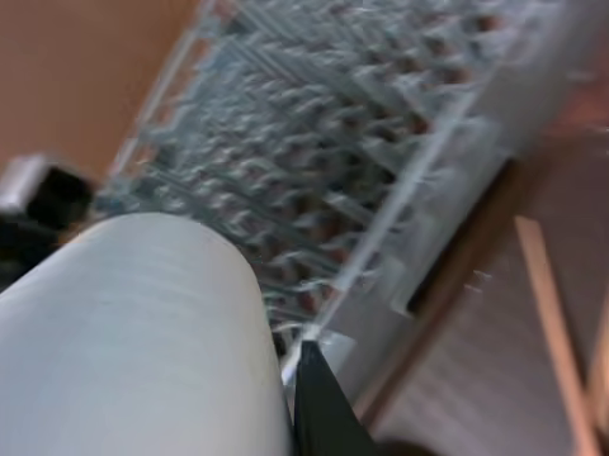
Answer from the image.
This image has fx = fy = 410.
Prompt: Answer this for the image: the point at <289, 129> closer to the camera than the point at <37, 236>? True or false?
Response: false

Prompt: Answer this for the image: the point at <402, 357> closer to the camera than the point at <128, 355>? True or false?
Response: false

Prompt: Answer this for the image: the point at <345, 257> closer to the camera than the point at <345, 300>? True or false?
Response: false

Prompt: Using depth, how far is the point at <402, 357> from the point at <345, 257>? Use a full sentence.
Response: Between the point at <402, 357> and the point at <345, 257>, the distance is 4.1in.

